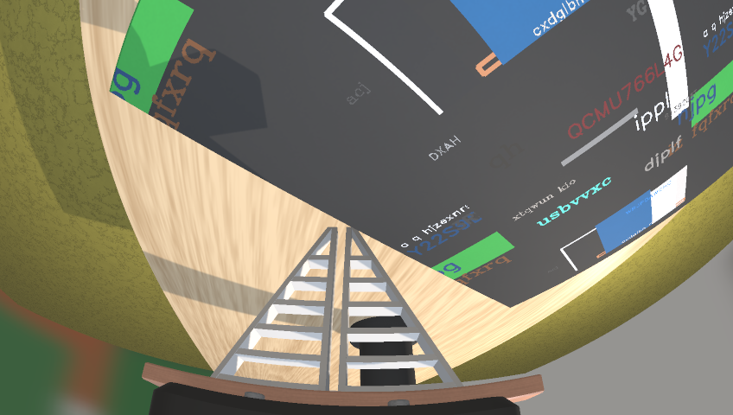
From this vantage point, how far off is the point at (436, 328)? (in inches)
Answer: 15.5 in
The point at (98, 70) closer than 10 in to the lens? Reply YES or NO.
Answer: YES
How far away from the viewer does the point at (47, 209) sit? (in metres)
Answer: 1.025 m
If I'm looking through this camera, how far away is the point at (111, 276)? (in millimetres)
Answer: 1511 mm
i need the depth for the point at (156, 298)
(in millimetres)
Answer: 1717 mm
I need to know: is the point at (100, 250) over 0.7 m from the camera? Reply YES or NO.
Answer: YES
